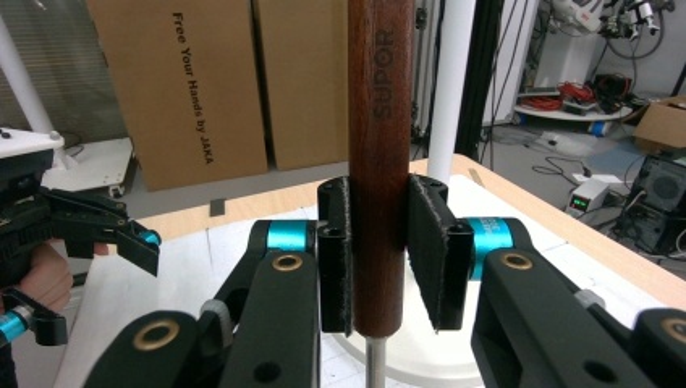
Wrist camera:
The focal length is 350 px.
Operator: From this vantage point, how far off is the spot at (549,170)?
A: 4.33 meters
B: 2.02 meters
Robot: B
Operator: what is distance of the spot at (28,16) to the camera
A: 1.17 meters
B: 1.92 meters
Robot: B
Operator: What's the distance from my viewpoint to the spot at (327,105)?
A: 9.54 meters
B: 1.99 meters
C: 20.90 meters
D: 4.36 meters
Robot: B
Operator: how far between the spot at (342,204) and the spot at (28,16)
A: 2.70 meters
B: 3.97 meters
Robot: A
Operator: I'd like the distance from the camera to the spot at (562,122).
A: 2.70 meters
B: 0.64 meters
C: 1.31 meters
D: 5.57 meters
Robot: A
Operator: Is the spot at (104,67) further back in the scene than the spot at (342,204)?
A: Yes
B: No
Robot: A
